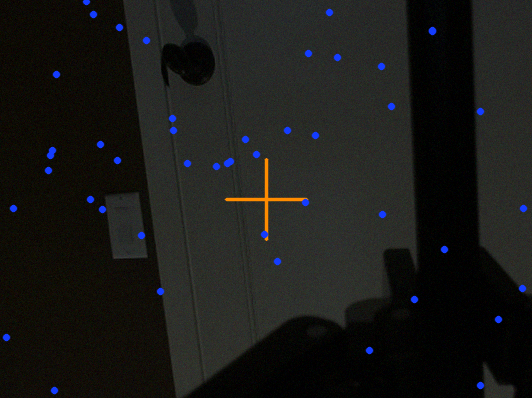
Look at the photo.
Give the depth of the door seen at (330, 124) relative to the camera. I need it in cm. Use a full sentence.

The door seen at (330, 124) appears at a camera distance of 88.4 centimeters.

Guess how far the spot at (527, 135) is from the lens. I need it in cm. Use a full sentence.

Measured from the camera, the spot at (527, 135) is 75.2 centimeters away.

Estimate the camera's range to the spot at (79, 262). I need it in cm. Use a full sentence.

The photo places the spot at (79, 262) at a depth of 114.0 centimeters.

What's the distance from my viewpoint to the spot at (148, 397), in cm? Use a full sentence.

In this image, the depth of the spot at (148, 397) is roughly 110.3 centimeters.

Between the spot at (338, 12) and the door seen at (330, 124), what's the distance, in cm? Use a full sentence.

Taking depth into account, the spot at (338, 12) and the door seen at (330, 124) are 16.0 centimeters apart.

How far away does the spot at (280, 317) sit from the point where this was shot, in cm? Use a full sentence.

The distance from the camera to the spot at (280, 317) is 96.0 centimeters.

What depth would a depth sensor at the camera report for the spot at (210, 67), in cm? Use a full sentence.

The spot at (210, 67) sits 96.3 centimeters from the camera.

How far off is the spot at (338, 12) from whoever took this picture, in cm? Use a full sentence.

The spot at (338, 12) lies at roughly 85.8 centimeters from the camera.

